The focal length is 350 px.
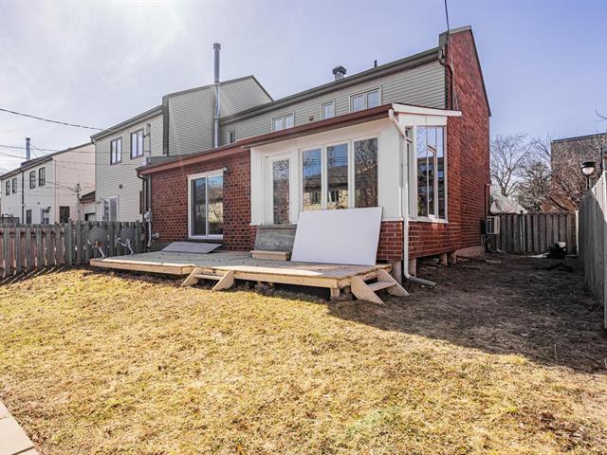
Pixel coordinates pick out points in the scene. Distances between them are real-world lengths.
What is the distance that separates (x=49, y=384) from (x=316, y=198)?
5.40m

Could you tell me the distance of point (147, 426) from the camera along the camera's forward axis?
204 centimetres

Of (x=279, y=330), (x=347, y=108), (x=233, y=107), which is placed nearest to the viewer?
(x=279, y=330)

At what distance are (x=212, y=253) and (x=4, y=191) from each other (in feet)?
109

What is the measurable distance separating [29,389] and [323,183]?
5563 millimetres

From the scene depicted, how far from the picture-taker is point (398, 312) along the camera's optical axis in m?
4.34

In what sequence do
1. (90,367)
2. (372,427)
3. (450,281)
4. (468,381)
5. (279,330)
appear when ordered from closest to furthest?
1. (372,427)
2. (468,381)
3. (90,367)
4. (279,330)
5. (450,281)

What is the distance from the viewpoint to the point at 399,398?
7.40ft

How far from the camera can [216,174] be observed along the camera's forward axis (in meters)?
9.45

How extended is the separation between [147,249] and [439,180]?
890cm

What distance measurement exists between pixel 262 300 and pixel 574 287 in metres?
5.52

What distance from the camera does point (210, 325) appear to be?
12.8 feet

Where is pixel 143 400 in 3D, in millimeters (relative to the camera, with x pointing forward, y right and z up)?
(2342, -1082, -1172)

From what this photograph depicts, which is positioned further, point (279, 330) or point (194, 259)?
point (194, 259)

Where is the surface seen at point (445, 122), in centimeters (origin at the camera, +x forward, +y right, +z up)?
(779, 319, 236)

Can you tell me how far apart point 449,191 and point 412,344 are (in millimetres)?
5882

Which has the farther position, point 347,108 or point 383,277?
point 347,108

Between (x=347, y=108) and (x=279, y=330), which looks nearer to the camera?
(x=279, y=330)

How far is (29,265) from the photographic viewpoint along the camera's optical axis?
8609 mm

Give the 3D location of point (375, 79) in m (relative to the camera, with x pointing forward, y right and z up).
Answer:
(11.85, 2.45, 5.09)

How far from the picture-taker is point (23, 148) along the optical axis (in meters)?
22.8

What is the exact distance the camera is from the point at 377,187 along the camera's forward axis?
20.9 feet

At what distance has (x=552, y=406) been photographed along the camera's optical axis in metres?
2.13
